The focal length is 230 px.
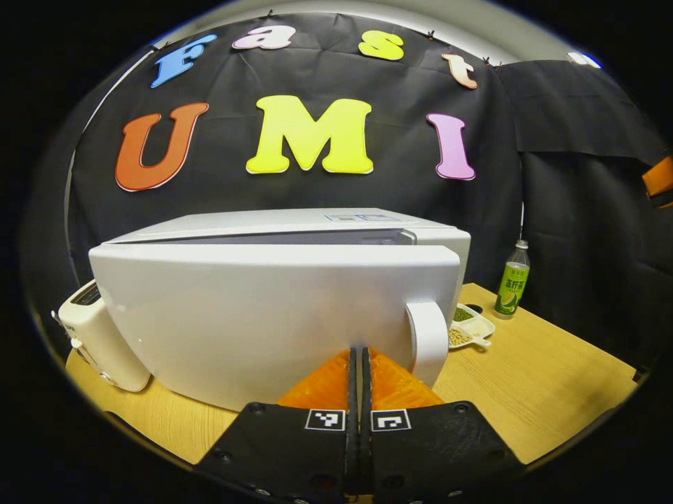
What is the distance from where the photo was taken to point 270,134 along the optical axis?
502 mm

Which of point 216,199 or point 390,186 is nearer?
point 216,199

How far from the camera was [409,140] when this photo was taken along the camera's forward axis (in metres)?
0.596

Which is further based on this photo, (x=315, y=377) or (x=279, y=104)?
(x=279, y=104)

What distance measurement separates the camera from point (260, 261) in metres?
0.122

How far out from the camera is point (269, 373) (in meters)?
0.141

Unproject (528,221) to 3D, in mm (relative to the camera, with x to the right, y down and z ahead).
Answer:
(747, -145, 639)

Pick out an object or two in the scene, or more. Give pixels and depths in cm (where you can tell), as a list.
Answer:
- white toaster (98, 336)
- handle (427, 341): 11.6 cm
- white microwave (284, 222)

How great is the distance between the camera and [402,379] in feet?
0.304

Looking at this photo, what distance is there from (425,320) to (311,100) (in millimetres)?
679

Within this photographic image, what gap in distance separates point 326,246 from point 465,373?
1.035ft

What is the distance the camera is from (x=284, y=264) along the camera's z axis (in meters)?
0.122

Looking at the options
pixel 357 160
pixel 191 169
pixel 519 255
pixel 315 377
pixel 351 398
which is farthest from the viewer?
pixel 357 160

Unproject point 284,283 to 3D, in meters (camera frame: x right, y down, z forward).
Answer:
(-0.030, 0.020, 0.125)

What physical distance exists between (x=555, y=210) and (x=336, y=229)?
3.093ft

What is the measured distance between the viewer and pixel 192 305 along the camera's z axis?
0.403 feet

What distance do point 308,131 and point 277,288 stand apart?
1.864 ft

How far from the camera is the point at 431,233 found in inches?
7.48
